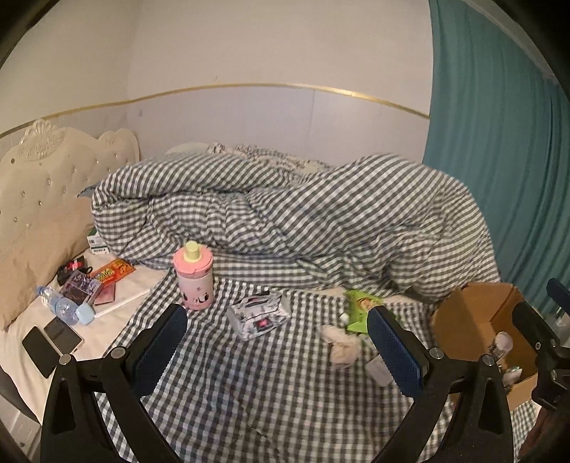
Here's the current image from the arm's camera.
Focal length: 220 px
<question>Estimate depth: the spot at pixel column 296, row 410.</question>
<answer>28.7 cm</answer>
<question>please estimate depth for the spot at pixel column 361, row 96</question>
<answer>96.6 cm</answer>
<question>Compared to the spot at pixel column 221, row 223, how much farther from the lens is the spot at pixel column 273, row 115?</question>
<answer>61.1 cm</answer>
<question>Quick one: depth of the spot at pixel column 410, row 128?</question>
<answer>99.1 cm</answer>
<question>What's the camera's distance to the spot at pixel column 340, row 115?</question>
<answer>104.8 cm</answer>
<question>What is the distance between the camera and the spot at pixel column 198, row 98?</question>
<answer>109.6 cm</answer>
